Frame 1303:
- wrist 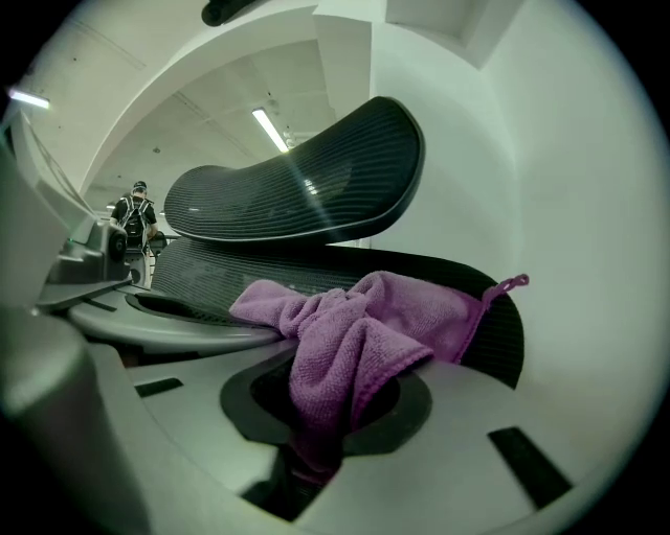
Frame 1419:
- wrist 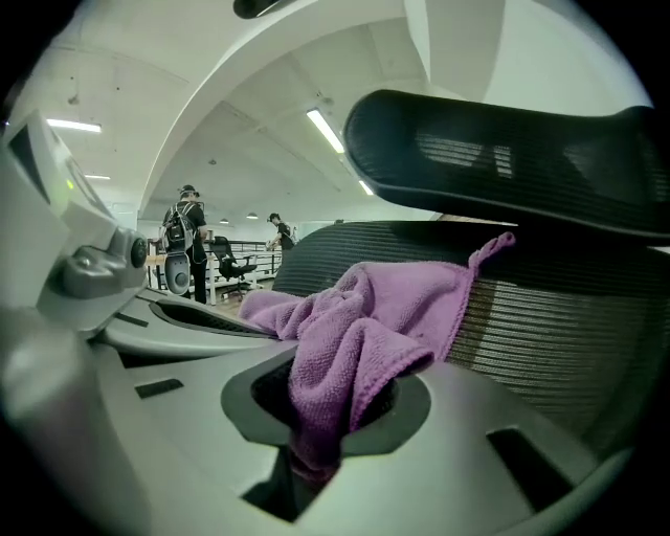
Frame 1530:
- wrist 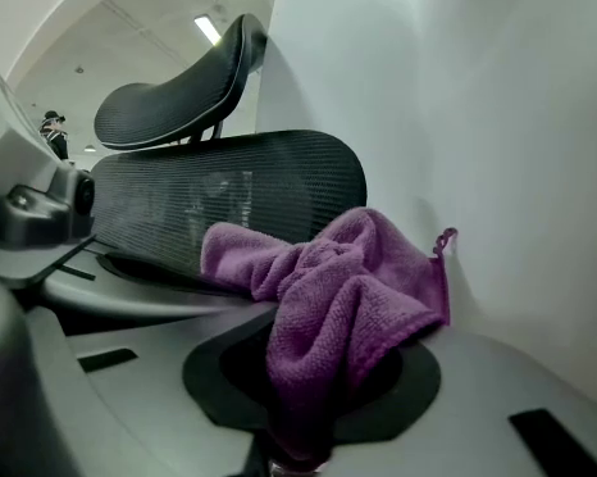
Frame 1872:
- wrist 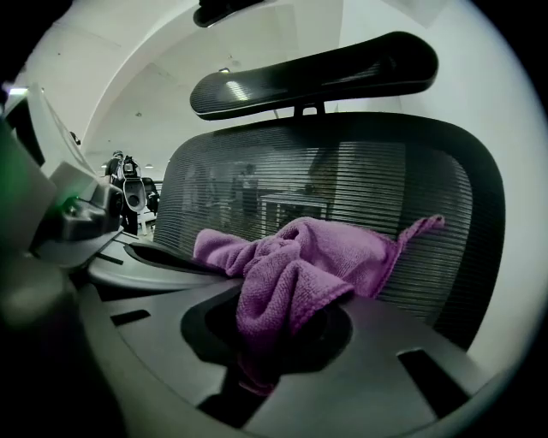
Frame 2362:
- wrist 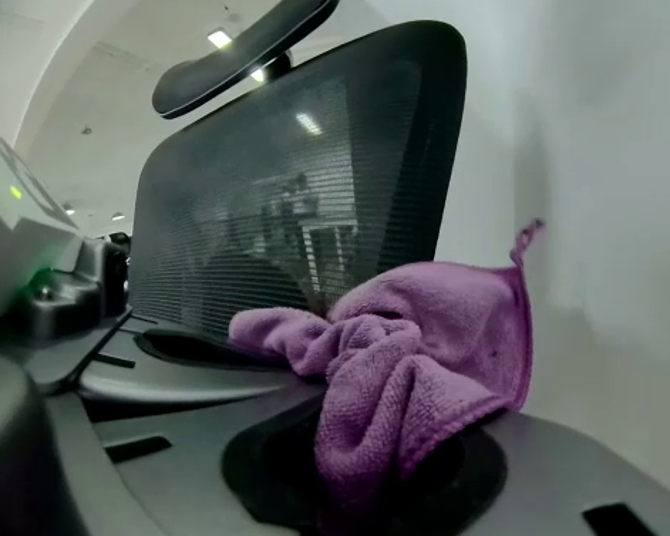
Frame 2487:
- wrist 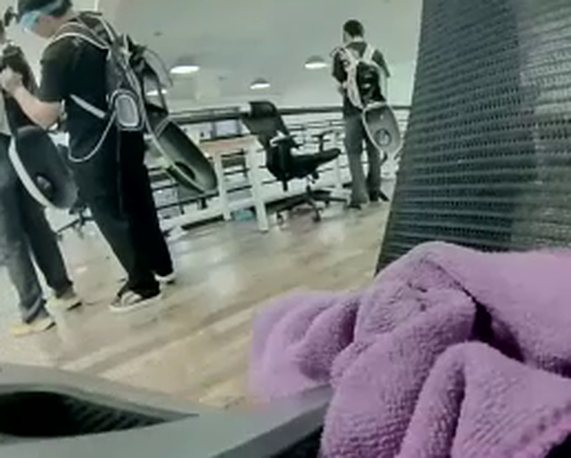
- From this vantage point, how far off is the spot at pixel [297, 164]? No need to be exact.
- 302 cm.
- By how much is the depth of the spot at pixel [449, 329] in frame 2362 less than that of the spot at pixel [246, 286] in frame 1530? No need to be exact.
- 3 cm.
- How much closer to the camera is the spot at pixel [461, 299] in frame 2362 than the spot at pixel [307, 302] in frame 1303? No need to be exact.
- 2 cm.
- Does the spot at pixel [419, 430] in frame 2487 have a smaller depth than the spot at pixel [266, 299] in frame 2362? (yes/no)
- Yes.
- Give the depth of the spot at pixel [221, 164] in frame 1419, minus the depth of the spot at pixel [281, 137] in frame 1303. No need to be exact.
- 80 cm.
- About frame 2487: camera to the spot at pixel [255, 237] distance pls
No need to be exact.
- 280 cm.
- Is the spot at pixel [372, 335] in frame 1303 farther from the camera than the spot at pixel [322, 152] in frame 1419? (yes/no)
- No.
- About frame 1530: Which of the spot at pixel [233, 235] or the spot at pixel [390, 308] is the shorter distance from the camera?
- The spot at pixel [390, 308].
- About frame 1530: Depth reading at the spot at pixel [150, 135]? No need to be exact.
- 20 cm.
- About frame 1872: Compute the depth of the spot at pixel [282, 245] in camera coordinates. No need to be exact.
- 10 cm.
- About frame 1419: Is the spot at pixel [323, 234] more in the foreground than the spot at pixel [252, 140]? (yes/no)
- Yes.
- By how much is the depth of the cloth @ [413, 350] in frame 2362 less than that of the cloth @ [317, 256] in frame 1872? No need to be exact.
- 2 cm.
